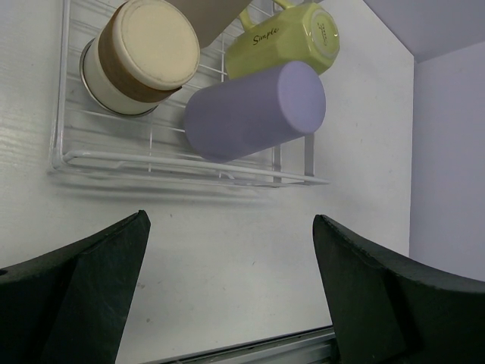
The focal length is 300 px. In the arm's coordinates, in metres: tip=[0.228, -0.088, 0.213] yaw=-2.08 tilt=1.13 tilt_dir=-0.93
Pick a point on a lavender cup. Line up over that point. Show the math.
Lavender cup: at (254, 110)
Going straight down, the gripper lands at: (107, 212)
Offset right in the picture ≈ 0.068 m
Offset up in the picture ≈ 0.087 m
Picture right, in the arm's axes = (cos(yaw), sin(yaw)) = (cos(-2.08), sin(-2.08)) = (-0.487, -0.873)
Picture up, in the arm's axes = (-sin(yaw), cos(yaw)) = (0.873, -0.487)
Move = offset right × picture right + offset up × picture up = 0.068 × (-0.487, -0.873) + 0.087 × (0.873, -0.487) = (0.043, -0.102) m
Goal = tip + move = (0.228, -0.088) + (0.043, -0.102) = (0.271, -0.190) m
Distance to move = √(0.043² + (-0.102)²) = 0.111 m
Lined up to begin with (within 0.02 m)? 0.111 ≥ 0.02, so no
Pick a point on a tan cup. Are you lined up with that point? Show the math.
Tan cup: at (148, 49)
Going straight down, the gripper lands at: (107, 212)
Offset right in the picture ≈ -0.017 m, after correcting for the viewing angle (in raw pixels, the point is right of the landing spot)
Offset up in the picture ≈ 0.115 m
Picture right, in the arm's axes = (cos(yaw), sin(yaw)) = (cos(-2.08), sin(-2.08)) = (-0.487, -0.873)
Picture up, in the arm's axes = (-sin(yaw), cos(yaw)) = (0.873, -0.487)
Move = offset right × picture right + offset up × picture up = -0.017 × (-0.487, -0.873) + 0.115 × (0.873, -0.487) = (0.109, -0.041) m
Goal = tip + move = (0.228, -0.088) + (0.109, -0.041) = (0.337, -0.129) m
Distance to move = √(0.109² + (-0.041)²) = 0.116 m
Lined up (within 0.02 m)? 0.116 ≥ 0.02, so no
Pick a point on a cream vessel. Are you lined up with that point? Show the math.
Cream vessel: at (106, 87)
Going straight down, the gripper lands at: (107, 212)
Offset right in the picture ≈ -0.029 m
Offset up in the picture ≈ 0.101 m
Picture right, in the arm's axes = (cos(yaw), sin(yaw)) = (cos(-2.08), sin(-2.08)) = (-0.487, -0.873)
Picture up, in the arm's axes = (-sin(yaw), cos(yaw)) = (0.873, -0.487)
Move = offset right × picture right + offset up × picture up = -0.029 × (-0.487, -0.873) + 0.101 × (0.873, -0.487) = (0.102, -0.024) m
Goal = tip + move = (0.228, -0.088) + (0.102, -0.024) = (0.330, -0.112) m
Distance to move = √(0.102² + (-0.024)²) = 0.105 m
Lined up (within 0.02 m)? 0.105 ≥ 0.02, so no
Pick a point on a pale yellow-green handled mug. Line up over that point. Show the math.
Pale yellow-green handled mug: at (292, 33)
Going straight down, the gripper lands at: (107, 212)
Offset right in the picture ≈ 0.114 m
Offset up in the picture ≈ 0.173 m
Picture right, in the arm's axes = (cos(yaw), sin(yaw)) = (cos(-2.08), sin(-2.08)) = (-0.487, -0.873)
Picture up, in the arm's axes = (-sin(yaw), cos(yaw)) = (0.873, -0.487)
Move = offset right × picture right + offset up × picture up = 0.114 × (-0.487, -0.873) + 0.173 × (0.873, -0.487) = (0.096, -0.184) m
Goal = tip + move = (0.228, -0.088) + (0.096, -0.184) = (0.324, -0.272) m
Distance to move = √(0.096² + (-0.184)²) = 0.208 m
Lined up to begin with (within 0.02 m)? 0.208 ≥ 0.02, so no
